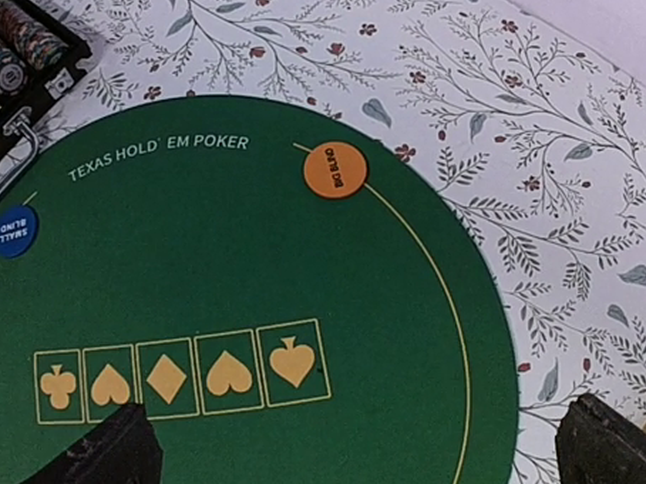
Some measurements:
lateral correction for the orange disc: left
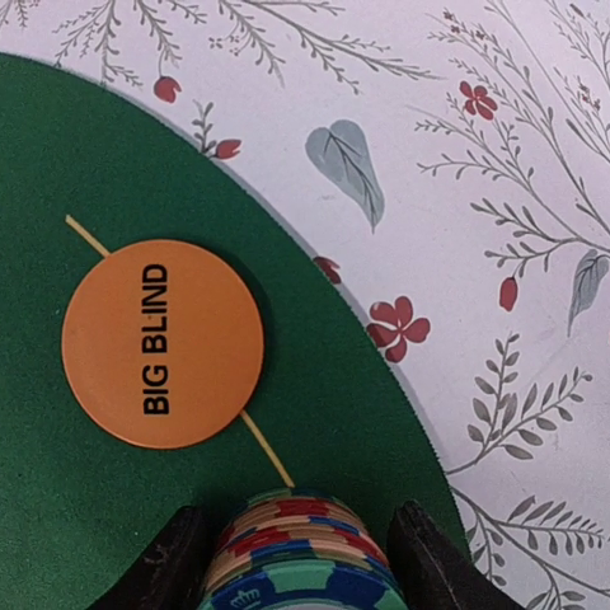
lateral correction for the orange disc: left
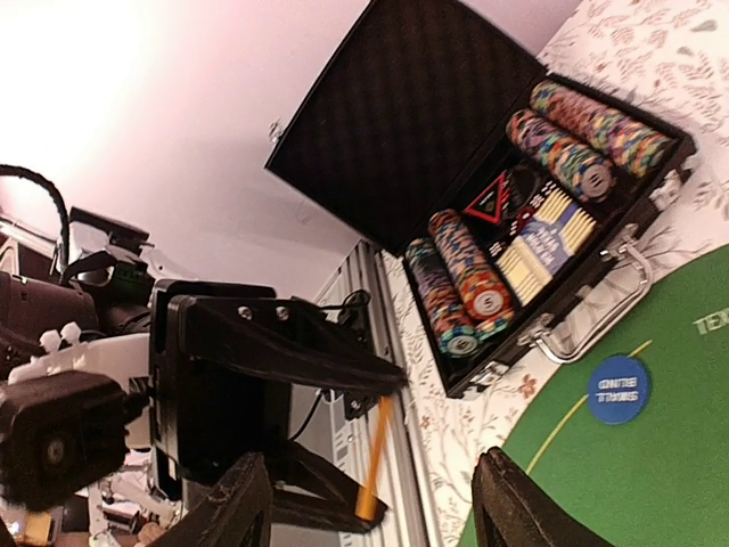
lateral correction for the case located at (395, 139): right
